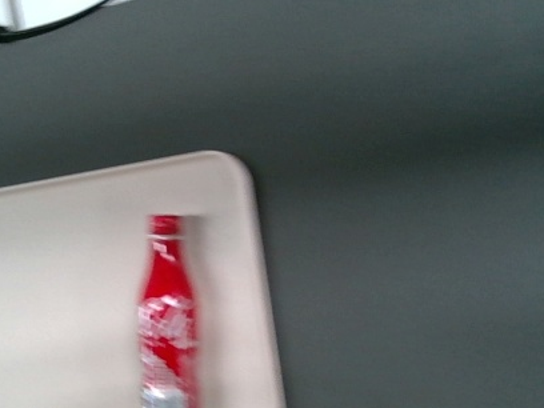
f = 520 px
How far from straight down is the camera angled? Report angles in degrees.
6 degrees
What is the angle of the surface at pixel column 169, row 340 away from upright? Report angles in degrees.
75 degrees
